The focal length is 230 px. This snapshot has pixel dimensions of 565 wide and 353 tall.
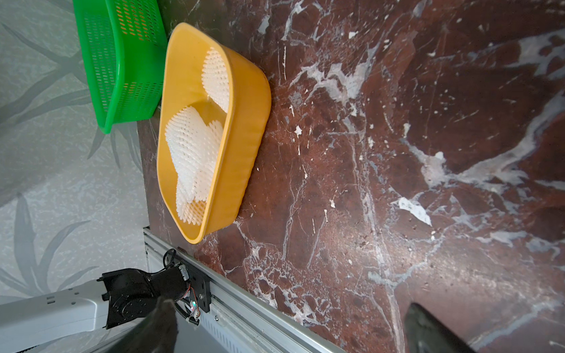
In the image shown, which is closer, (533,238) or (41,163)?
(533,238)

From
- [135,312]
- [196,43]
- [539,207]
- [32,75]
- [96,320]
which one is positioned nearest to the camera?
[539,207]

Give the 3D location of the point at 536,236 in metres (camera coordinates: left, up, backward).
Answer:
(-0.151, -0.033, -0.131)

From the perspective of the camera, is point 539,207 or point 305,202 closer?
point 539,207

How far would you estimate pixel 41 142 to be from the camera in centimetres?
57.2

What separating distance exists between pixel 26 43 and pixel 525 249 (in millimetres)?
913

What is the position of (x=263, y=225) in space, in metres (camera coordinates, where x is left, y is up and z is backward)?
(0.025, -0.062, -0.310)

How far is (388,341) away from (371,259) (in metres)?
0.071

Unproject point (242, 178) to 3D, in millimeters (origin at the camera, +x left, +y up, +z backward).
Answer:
(51, -3, -299)

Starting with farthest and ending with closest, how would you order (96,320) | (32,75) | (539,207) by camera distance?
(32,75) > (96,320) > (539,207)

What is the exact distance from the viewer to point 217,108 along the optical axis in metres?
0.347

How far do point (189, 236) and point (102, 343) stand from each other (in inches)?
25.73

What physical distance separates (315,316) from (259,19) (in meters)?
0.330

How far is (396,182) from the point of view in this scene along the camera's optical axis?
0.184 m

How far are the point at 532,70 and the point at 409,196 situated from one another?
0.097 meters

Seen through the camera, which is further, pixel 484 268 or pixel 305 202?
pixel 305 202

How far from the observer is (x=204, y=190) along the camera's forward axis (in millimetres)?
288

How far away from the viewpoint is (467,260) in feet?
0.511

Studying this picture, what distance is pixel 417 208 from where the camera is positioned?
0.574 ft

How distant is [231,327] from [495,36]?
0.468 metres

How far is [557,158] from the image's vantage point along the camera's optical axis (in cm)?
12.3

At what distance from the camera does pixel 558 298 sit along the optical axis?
0.127 m

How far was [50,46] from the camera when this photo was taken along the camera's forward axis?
22.75 inches
